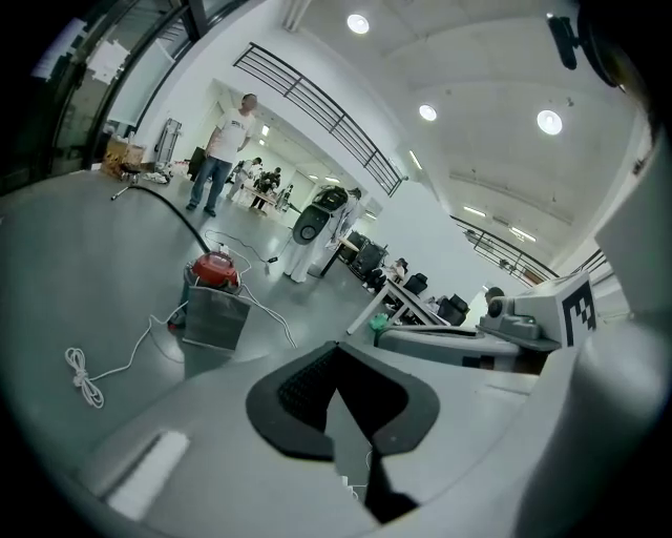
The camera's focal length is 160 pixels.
Of the surface at [343, 255] and the surface at [208, 218], the more remote from the camera is the surface at [343, 255].
The surface at [268, 303] lies at roughly 133 cm from the camera.
Of the pair the surface at [291, 345] and the surface at [411, 225], the one farther out is the surface at [411, 225].
